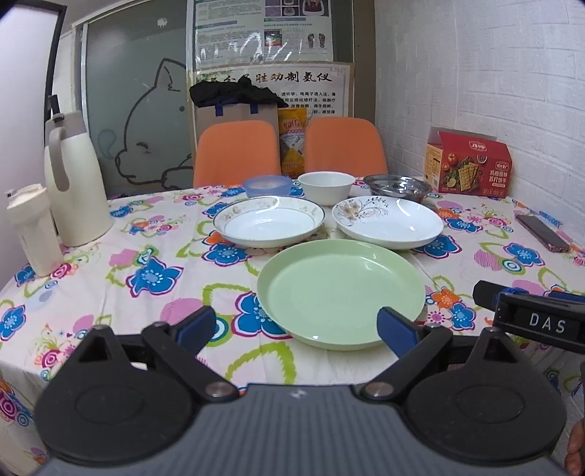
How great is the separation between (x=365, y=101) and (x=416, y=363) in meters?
1.668

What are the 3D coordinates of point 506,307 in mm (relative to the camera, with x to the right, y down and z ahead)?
(115, 36, 118)

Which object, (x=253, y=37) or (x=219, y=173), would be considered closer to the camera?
(x=219, y=173)

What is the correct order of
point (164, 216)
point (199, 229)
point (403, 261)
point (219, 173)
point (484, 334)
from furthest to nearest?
point (219, 173), point (164, 216), point (199, 229), point (403, 261), point (484, 334)

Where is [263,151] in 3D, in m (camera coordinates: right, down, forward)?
(-0.152, -0.365, 1.038)

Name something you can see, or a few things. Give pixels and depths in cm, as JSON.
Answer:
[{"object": "tablecloth", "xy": [154, 256], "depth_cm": 36.2}]

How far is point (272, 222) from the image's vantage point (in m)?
0.464

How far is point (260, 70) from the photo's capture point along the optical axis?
4.243 ft

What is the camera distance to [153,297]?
0.939ft

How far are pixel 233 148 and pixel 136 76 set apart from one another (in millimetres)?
974

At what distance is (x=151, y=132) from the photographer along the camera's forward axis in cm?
138.9

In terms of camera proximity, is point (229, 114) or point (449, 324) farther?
point (229, 114)

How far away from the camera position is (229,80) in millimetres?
1297

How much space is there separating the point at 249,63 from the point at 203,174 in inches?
30.02

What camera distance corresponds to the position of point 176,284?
0.309m

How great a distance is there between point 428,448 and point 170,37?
1.830 meters

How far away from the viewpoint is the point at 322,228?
44.4cm

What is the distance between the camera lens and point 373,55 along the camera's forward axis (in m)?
1.298
